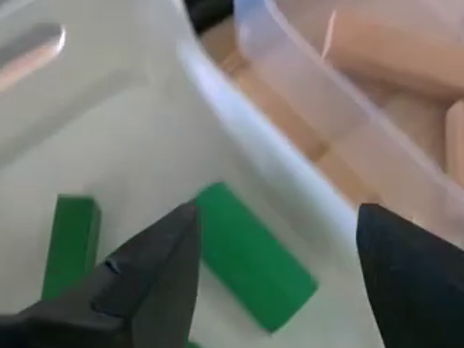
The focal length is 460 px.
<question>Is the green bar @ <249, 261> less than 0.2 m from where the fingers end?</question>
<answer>Yes.</answer>
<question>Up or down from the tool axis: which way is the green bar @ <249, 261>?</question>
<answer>Down.</answer>
